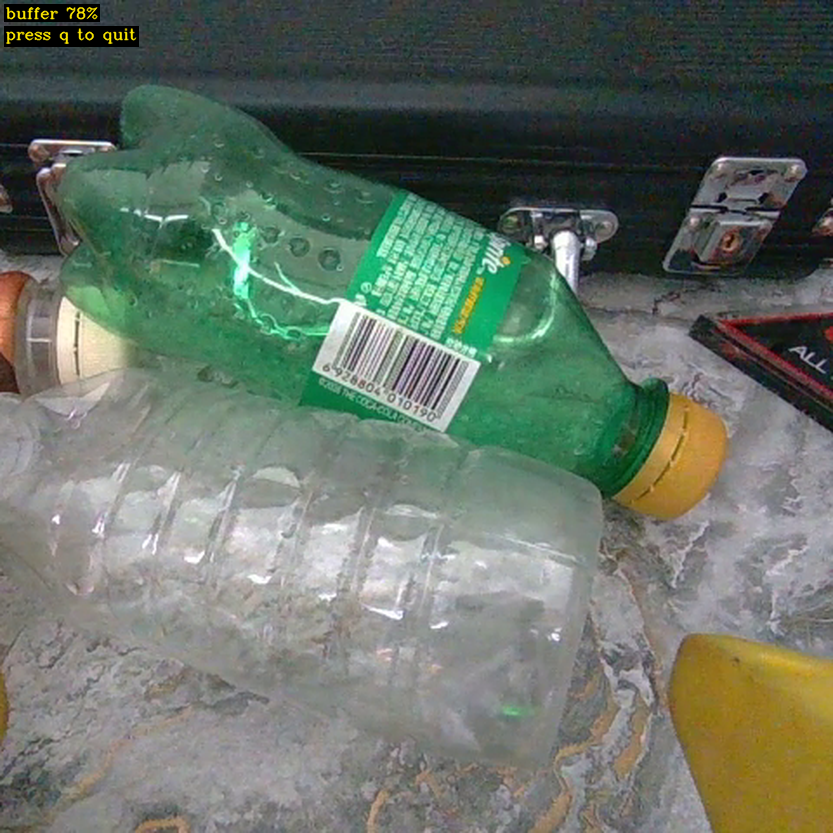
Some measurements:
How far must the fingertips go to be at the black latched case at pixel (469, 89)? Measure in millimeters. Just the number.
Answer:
160
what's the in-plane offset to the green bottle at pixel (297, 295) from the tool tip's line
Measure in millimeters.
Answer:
8 to the left and 34 up
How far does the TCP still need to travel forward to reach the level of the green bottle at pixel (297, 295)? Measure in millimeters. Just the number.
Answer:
71
